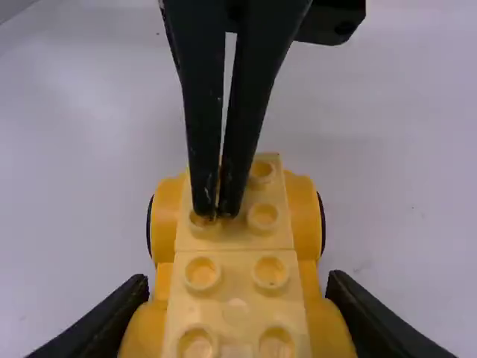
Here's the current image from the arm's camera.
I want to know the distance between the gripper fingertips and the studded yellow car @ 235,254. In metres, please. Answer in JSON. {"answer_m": 0.029}
